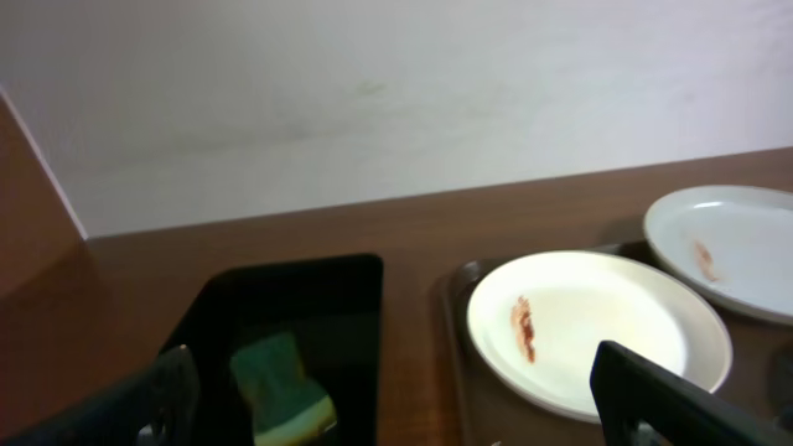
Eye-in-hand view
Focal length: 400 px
### Does the robot need to move its hand up or down, as its camera sees things, to point at the tray at (x=502, y=419)?
down

### Estimate how far the tray at (x=502, y=419) sits to the left or right of the gripper tips.
right: 74 millimetres

### Fingertips to the plate at (x=599, y=297): how far?
approx. 334 millimetres

### How far from the camera would you say the tray at (x=502, y=419) is?
approx. 281 millimetres

